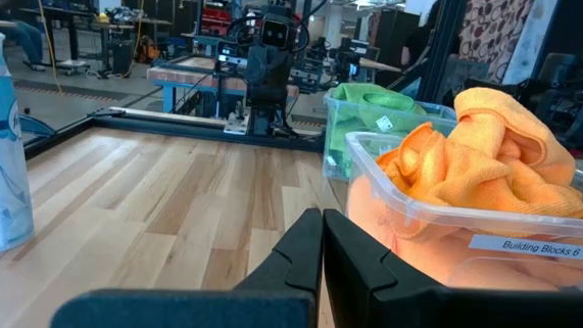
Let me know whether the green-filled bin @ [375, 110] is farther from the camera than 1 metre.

No.

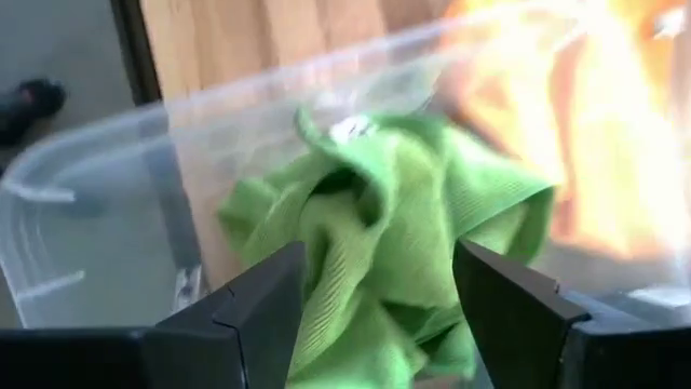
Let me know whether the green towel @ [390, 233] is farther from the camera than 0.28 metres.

No.

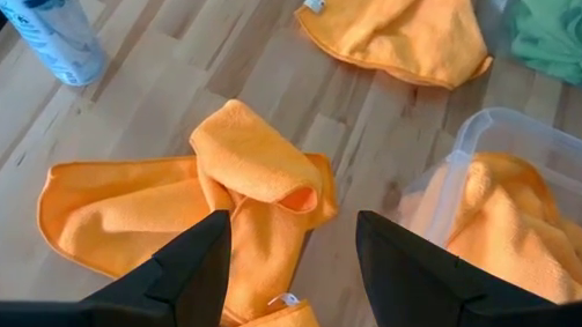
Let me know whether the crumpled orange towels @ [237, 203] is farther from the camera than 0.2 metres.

Yes.

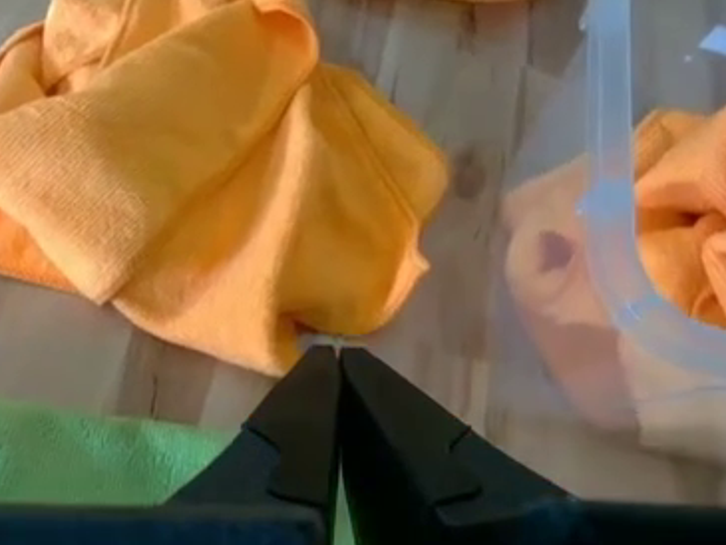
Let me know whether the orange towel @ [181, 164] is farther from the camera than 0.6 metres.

No.

